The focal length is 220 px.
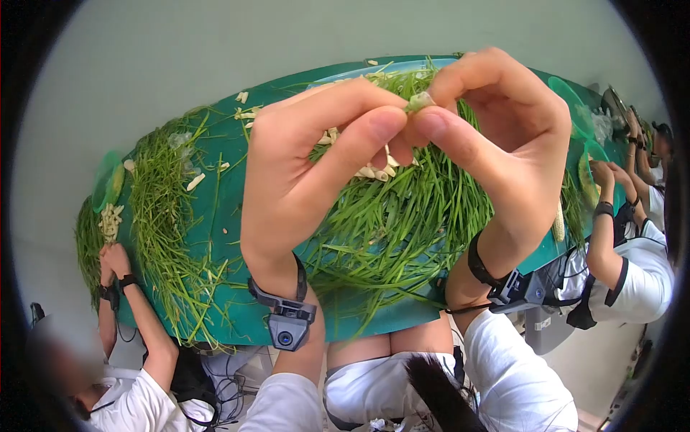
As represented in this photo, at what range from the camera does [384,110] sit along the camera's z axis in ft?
0.269

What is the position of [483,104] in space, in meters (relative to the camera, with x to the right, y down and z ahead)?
(0.084, -0.065, 0.104)

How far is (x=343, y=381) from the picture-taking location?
0.387m

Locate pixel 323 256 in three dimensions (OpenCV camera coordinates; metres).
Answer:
(-0.038, 0.076, 0.359)

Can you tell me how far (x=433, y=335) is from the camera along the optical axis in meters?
0.446

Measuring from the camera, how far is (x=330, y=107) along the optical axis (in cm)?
8.2

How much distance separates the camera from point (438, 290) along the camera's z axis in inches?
12.98

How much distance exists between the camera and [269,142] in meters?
0.082

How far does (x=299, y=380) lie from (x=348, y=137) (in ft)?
0.829

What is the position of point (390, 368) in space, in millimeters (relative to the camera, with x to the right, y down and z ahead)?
(100, 358, 401)

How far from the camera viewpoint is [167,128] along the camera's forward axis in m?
0.475

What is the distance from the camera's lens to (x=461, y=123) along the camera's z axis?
78mm

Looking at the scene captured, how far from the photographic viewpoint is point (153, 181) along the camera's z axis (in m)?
0.376
